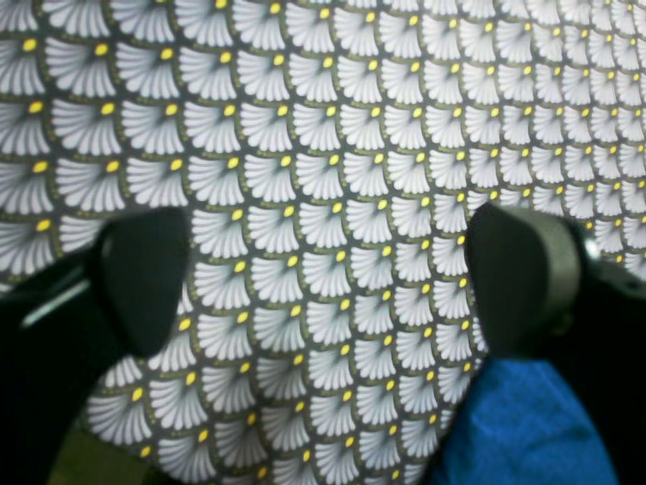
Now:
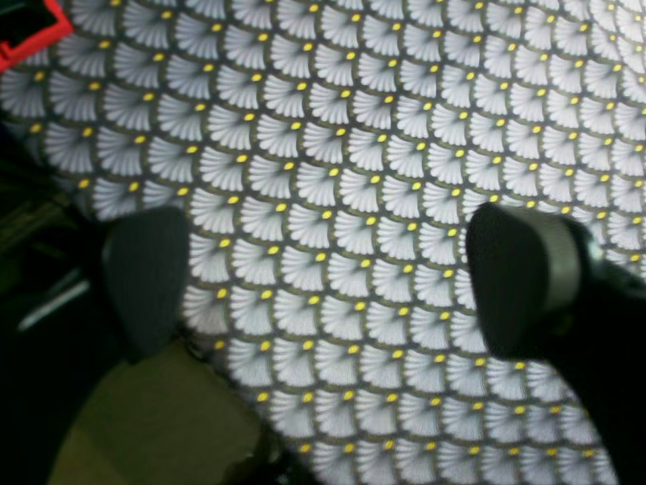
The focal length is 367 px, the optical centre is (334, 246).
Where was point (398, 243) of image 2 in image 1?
[155, 133]
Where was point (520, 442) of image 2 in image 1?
[353, 338]
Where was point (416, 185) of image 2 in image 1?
[164, 53]
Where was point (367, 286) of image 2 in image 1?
[121, 194]
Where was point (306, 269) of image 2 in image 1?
[22, 186]
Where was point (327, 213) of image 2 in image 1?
[36, 106]
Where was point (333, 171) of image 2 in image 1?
[30, 45]
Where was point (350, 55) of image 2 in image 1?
out of view
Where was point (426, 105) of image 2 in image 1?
out of view
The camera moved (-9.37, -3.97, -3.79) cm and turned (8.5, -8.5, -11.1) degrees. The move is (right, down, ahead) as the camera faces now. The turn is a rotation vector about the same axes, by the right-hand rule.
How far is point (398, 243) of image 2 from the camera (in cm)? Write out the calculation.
Same point in image 1: (155, 133)
Lens distortion: small
Without the rotation = (155, 133) rotated by (-8.5, 8.5, 11.1) degrees = (241, 170)
Parallax in x = 241 − 398 = -157 px
Pixels from centre = 241 − 334 = -93 px
Depth = (focal length × move right − pixels from centre × move ahead) / parallax = (367 × (-9.37) − (-93) × (-3.79)) / (-157) = (-3438.79 − 352.47) / (-157) = -3791.26 / (-157) = 24.1 cm
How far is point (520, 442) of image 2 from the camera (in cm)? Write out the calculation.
Same point in image 1: (353, 338)
Lens distortion: small
Without the rotation = (353, 338) rotated by (-8.5, 8.5, 11.1) degrees = (386, 408)
Parallax in x = 386 − 520 = -134 px
Pixels from centre = 386 − 334 = 52 px
Depth = (focal length × move right − pixels from centre × move ahead) / parallax = (367 × (-9.37) − 52 × (-3.79)) / (-134) = (-3438.79 − (-197.08)) / (-134) = -3241.71 / (-134) = 24.2 cm
